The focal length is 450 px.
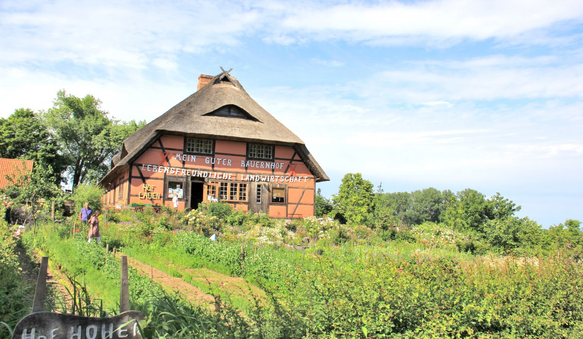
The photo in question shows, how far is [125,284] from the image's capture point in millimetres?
3674

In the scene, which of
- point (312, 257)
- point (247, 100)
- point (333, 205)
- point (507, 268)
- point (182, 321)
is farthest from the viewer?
point (333, 205)

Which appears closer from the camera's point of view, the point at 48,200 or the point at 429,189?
the point at 48,200

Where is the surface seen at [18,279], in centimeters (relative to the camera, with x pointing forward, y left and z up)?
(668, 405, -163)

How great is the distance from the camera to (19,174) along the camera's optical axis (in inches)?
586

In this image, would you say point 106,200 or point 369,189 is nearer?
point 106,200

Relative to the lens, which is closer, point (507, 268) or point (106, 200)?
point (507, 268)

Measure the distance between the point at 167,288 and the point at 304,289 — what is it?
11.7 ft

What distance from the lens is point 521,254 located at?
11711 mm

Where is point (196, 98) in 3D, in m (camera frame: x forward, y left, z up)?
(22.08, 4.66, 3.49)

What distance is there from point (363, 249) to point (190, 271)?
16.2 feet

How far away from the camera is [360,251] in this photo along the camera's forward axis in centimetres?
1166

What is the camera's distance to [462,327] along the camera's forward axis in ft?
16.7

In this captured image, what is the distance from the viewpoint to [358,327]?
4652mm

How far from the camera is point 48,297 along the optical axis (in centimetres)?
579

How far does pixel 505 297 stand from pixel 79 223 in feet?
38.1

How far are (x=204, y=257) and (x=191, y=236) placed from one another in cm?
118

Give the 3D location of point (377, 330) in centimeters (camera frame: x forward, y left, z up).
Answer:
(468, -90, -168)

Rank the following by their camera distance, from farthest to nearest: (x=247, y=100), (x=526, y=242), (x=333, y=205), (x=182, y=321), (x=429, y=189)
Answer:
(x=429, y=189)
(x=333, y=205)
(x=247, y=100)
(x=526, y=242)
(x=182, y=321)

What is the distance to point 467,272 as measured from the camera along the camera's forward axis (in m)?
7.02

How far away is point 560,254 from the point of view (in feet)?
27.7

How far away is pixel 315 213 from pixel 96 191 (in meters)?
11.8

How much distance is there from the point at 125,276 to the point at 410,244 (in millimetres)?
13439
